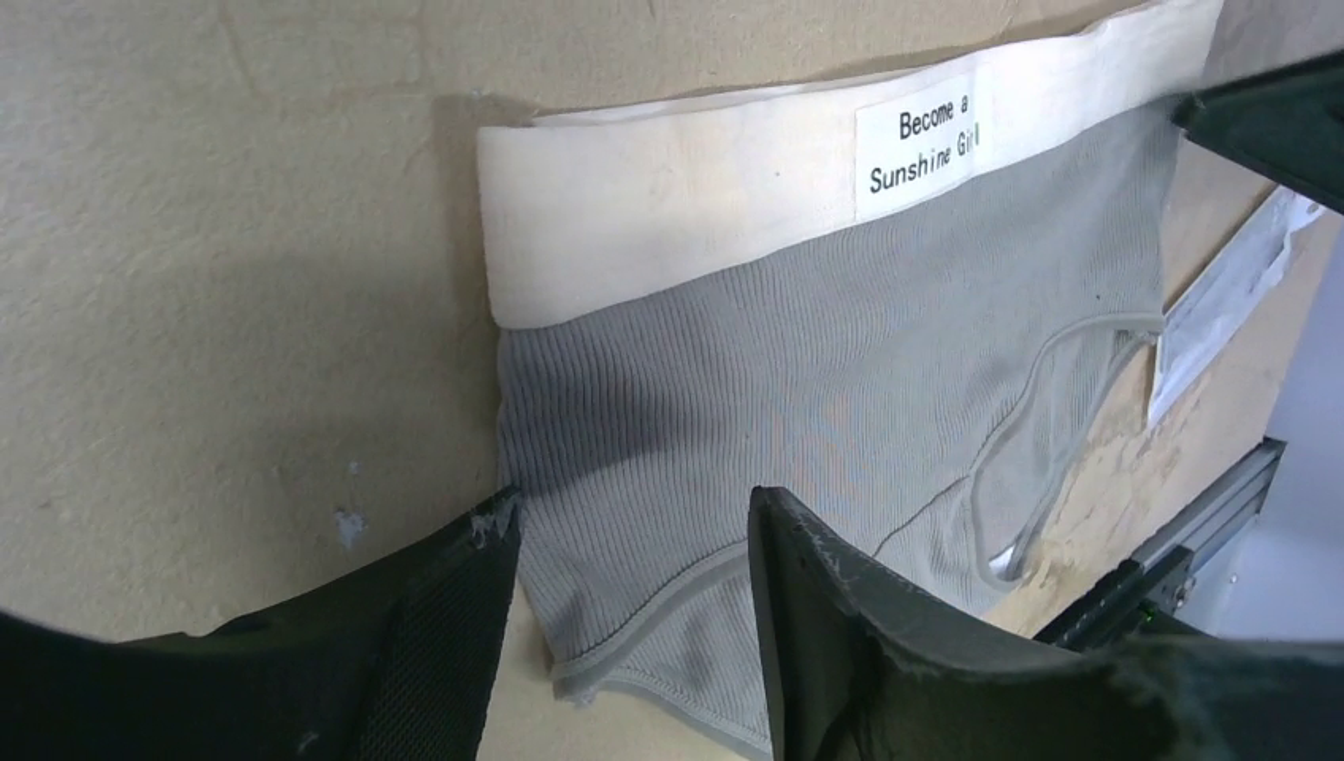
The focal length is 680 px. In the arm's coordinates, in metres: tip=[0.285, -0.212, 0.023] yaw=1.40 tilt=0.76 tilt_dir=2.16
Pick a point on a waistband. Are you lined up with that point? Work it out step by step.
Waistband: pixel (682, 208)
Where the gripper would land if it went straight down: (604, 470)
Error right in the image ≈ 0.021 m
Error up in the image ≈ 0.059 m
Image right, in the arm's axes = (cos(yaw), sin(yaw)) = (cos(1.40), sin(1.40)) = (0.170, 0.985)
Image up, in the arm's axes = (-sin(yaw), cos(yaw)) = (-0.985, 0.170)
Move = error right · image right + error up · image up = 0.021 · (0.170, 0.985) + 0.059 · (-0.985, 0.170) = (-0.055, 0.031) m
Target = tip + move = (0.285, -0.212) + (-0.055, 0.031) = (0.230, -0.181) m
Distance to move = √((-0.055)² + 0.031²) = 0.063 m
Lined up (within 0.02 m)? 0.063 ≥ 0.02, so no
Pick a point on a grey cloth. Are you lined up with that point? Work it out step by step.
Grey cloth: pixel (826, 365)
Where the gripper would land if it went straight down: (604, 470)
Error right in the image ≈ 0.074 m
Error up in the image ≈ 0.013 m
Image right, in the arm's axes = (cos(yaw), sin(yaw)) = (cos(1.40), sin(1.40)) = (0.170, 0.985)
Image up, in the arm's axes = (-sin(yaw), cos(yaw)) = (-0.985, 0.170)
Move = error right · image right + error up · image up = 0.074 · (0.170, 0.985) + 0.013 · (-0.985, 0.170) = (0.000, 0.075) m
Target = tip + move = (0.285, -0.212) + (0.000, 0.075) = (0.285, -0.137) m
Distance to move = √(0.000² + 0.075²) = 0.075 m
Lined up (within 0.02 m)? 0.075 ≥ 0.02, so no
